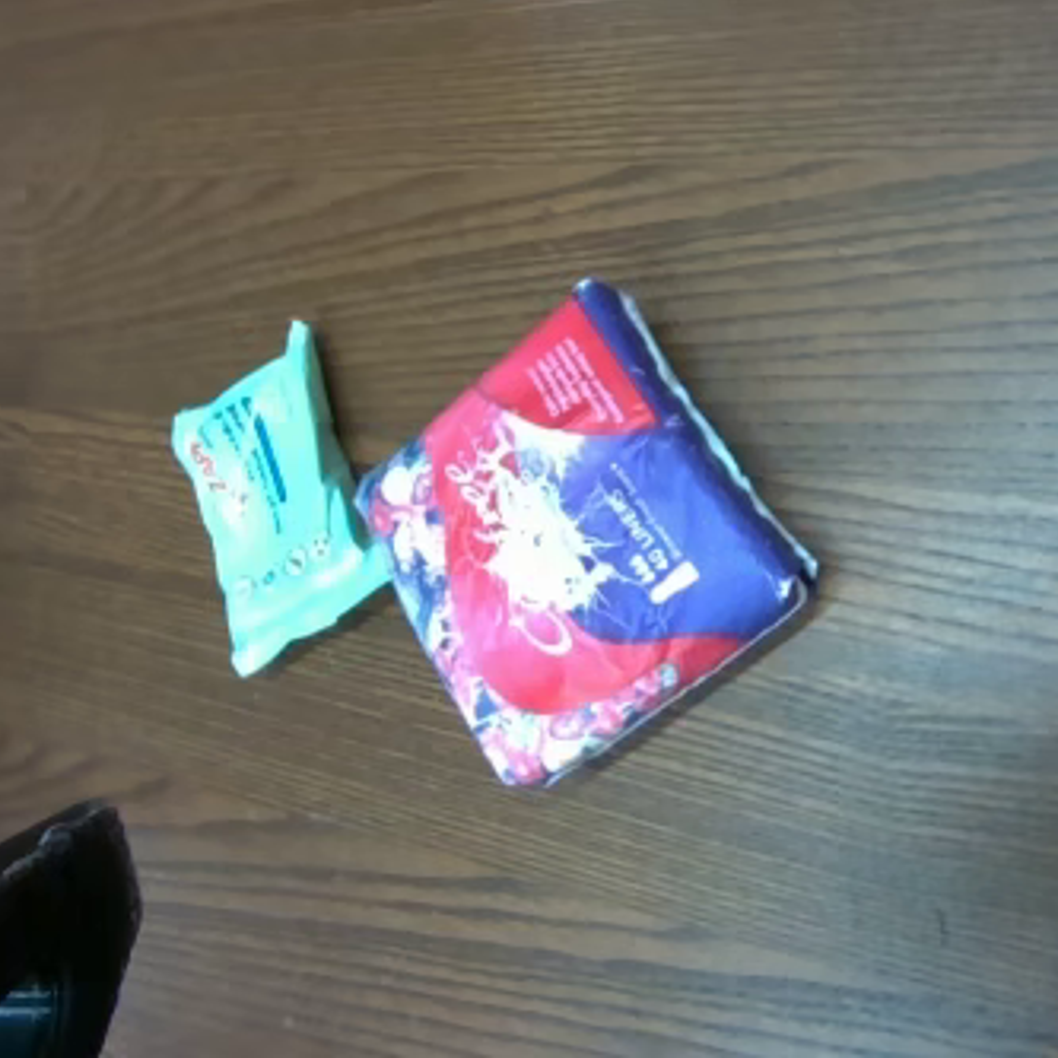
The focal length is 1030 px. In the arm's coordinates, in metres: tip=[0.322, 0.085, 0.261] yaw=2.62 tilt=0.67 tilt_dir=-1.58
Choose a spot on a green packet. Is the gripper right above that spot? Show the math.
Green packet: pixel (300, 563)
Spot straight below the gripper: (924, 696)
Error right in the picture ≈ -0.242 m
Error up in the picture ≈ 0.048 m
Picture right, in the arm's axes = (cos(yaw), sin(yaw)) = (cos(2.62), sin(2.62)) = (-0.867, 0.498)
Picture up, in the arm's axes = (-sin(yaw), cos(yaw)) = (-0.498, -0.867)
Move = error right · picture right + error up · picture up = -0.242 · (-0.867, 0.498) + 0.048 · (-0.498, -0.867) = (0.186, -0.162) m
New position = tip + move = (0.322, 0.085) + (0.186, -0.162) = (0.508, -0.077) m
Distance to move = √(0.186² + (-0.162)²) = 0.247 m
Lined up (within 0.02 m)? 0.247 ≥ 0.02, so no
